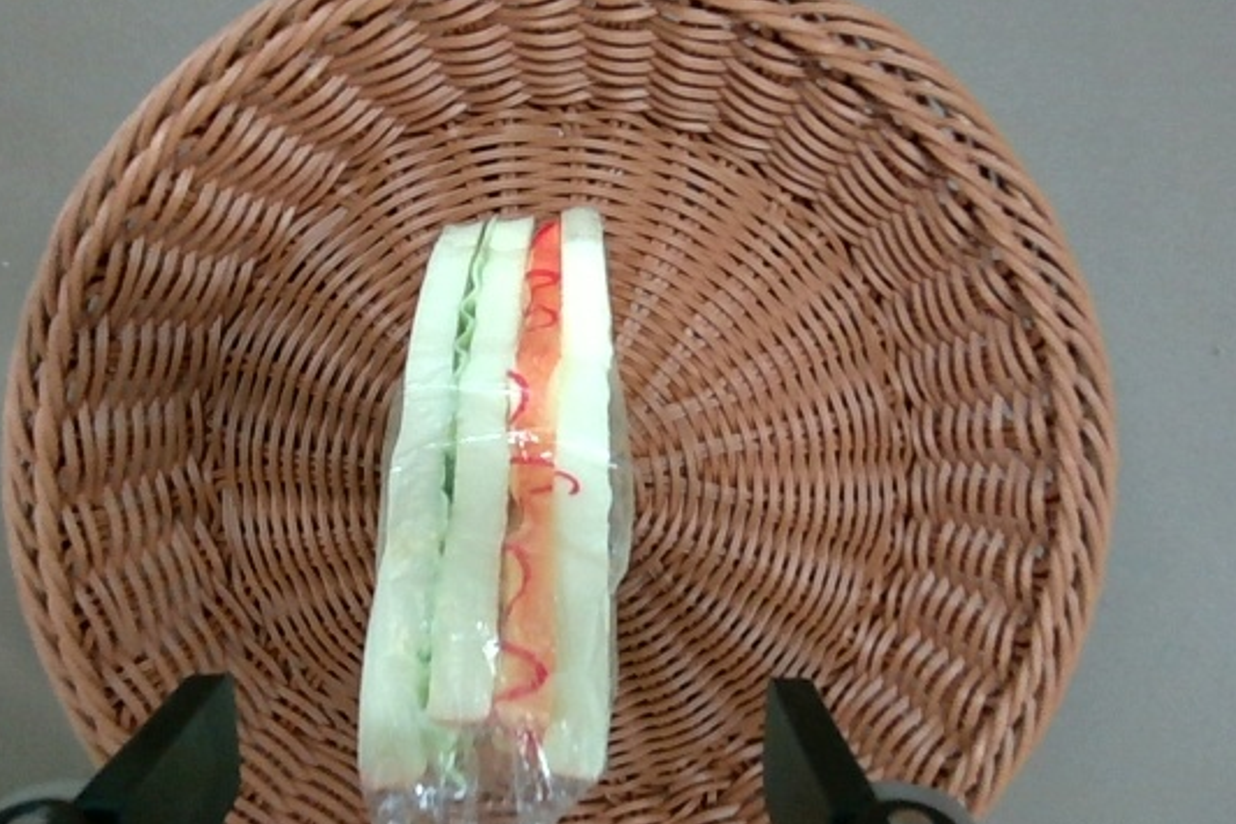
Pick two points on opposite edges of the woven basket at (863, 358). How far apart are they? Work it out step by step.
Real span ≈ 28.9 cm
Edges: (5, 435), (1111, 435)
Apparent span = 1111 − 5 = 1106 px
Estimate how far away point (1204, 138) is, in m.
0.277
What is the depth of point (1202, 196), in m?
0.279
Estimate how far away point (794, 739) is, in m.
0.125
